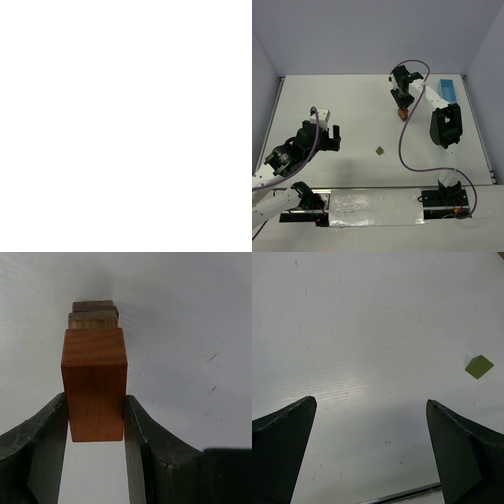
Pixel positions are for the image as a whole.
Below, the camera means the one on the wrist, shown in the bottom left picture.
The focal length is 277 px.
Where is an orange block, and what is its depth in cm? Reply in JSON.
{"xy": [94, 383], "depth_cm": 12.9}
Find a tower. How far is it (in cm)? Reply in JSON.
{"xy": [94, 314], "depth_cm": 16.7}
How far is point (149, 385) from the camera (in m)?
0.247
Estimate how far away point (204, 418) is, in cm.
27.6
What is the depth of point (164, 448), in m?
0.078
